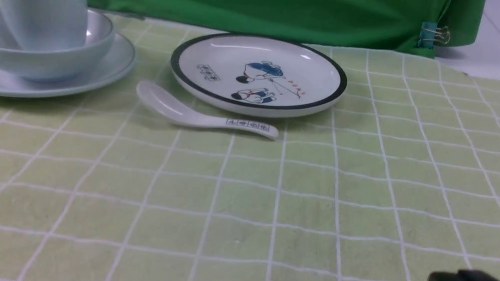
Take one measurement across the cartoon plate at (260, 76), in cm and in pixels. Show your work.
Physical size ≈ 18.1 cm
Edge pixels: (170, 63), (344, 89)
Apparent size = sqrt((344 - 170)^2 + (89 - 63)^2) = 176 px
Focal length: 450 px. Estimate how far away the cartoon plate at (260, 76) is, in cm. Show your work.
Depth = focal length * physical size / apparent size = 450 * 18.1 / 176 = 46.3 cm
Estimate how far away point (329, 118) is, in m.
0.471
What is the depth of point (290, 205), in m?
0.354
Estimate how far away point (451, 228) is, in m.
0.357
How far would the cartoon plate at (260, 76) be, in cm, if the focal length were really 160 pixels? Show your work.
Depth = focal length * physical size / apparent size = 160 * 18.1 / 176 = 16.5 cm
